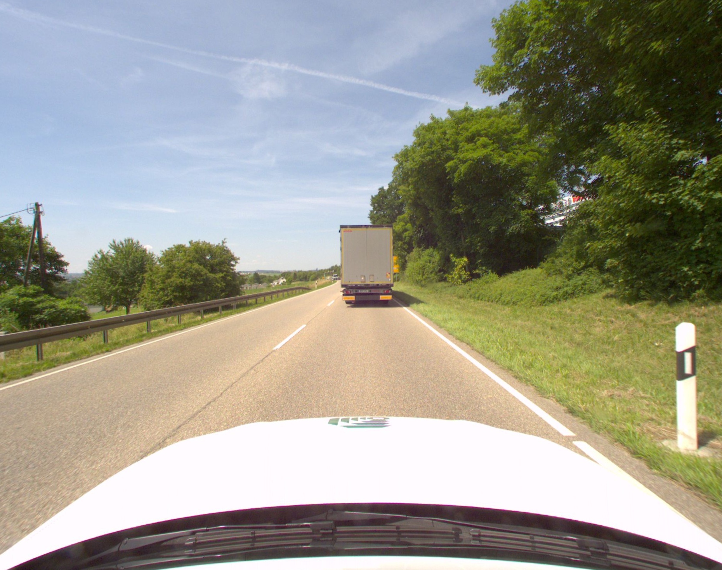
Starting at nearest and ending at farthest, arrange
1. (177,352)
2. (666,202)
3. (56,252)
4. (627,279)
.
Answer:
(177,352)
(666,202)
(627,279)
(56,252)

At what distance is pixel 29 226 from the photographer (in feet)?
91.4

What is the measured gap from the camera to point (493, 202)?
84.4 feet

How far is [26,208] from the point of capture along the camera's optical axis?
24780mm

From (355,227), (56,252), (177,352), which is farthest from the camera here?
(56,252)

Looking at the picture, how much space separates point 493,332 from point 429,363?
3720 mm

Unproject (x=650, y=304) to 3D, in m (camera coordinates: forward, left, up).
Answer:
(11.50, -8.71, -0.57)

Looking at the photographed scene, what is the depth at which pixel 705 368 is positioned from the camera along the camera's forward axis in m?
6.12

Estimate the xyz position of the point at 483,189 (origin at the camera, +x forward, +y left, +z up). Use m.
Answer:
(24.76, -8.07, 6.22)

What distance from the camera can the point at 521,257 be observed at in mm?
30121

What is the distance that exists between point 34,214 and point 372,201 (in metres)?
55.9

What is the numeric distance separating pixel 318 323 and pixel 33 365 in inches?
278

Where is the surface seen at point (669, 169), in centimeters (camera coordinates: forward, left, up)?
(997, -811, 301)

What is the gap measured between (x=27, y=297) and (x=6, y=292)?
1.41 metres

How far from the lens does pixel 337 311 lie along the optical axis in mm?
16764

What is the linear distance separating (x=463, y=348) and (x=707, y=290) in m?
7.65

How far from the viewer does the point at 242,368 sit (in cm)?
628

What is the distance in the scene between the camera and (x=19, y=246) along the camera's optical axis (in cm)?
2558

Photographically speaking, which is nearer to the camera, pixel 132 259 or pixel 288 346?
pixel 288 346

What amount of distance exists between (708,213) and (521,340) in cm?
624

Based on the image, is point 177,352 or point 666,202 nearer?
point 177,352

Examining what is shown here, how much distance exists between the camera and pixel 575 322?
1148 cm

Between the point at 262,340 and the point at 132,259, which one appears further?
the point at 132,259
